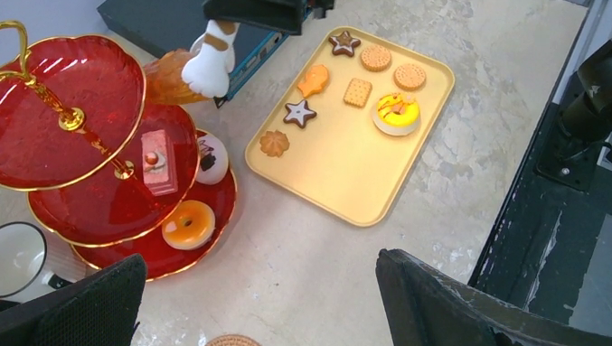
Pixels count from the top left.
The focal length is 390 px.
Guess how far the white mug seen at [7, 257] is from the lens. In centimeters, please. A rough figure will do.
Approx. 43 centimeters
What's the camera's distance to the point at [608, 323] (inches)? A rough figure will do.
Approx. 18 inches
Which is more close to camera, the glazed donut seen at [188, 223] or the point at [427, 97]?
The glazed donut seen at [188, 223]
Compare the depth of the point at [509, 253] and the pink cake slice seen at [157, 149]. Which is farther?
The point at [509, 253]
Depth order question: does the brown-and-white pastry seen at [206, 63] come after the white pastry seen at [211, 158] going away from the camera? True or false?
False
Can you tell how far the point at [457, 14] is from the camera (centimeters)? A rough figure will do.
Approx. 69 centimeters
